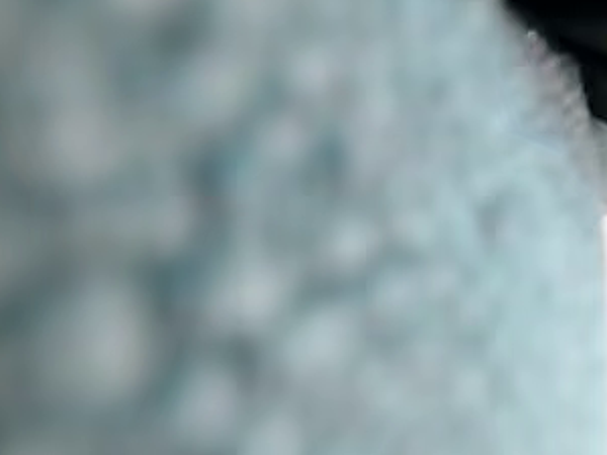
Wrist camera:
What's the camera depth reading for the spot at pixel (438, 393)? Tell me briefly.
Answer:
5.4 cm, roughly.
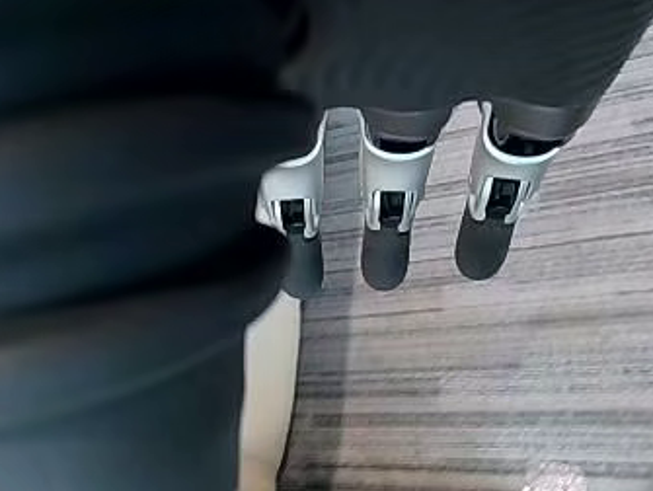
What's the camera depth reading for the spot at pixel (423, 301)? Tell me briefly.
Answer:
65.3 cm, roughly.
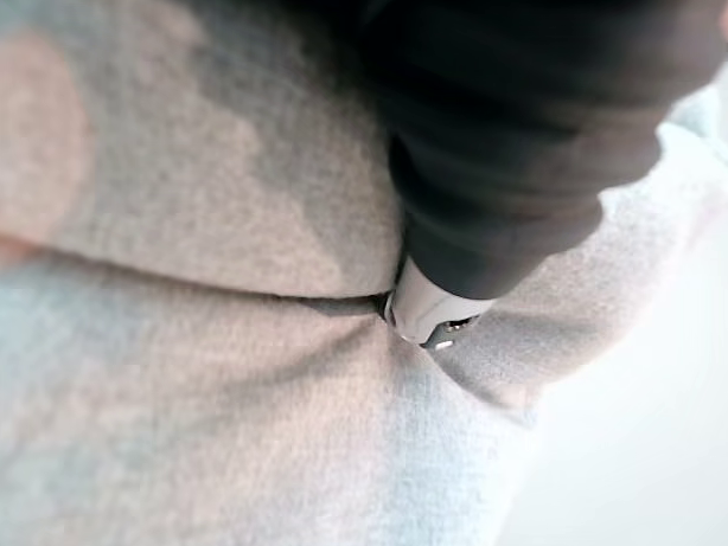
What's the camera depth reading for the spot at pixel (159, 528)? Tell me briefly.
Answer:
7.9 cm, roughly.
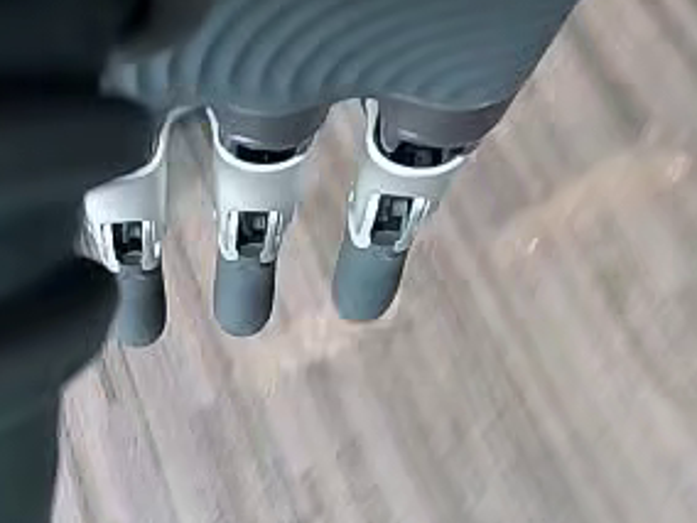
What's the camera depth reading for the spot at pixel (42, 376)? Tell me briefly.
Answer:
4.9 cm, roughly.
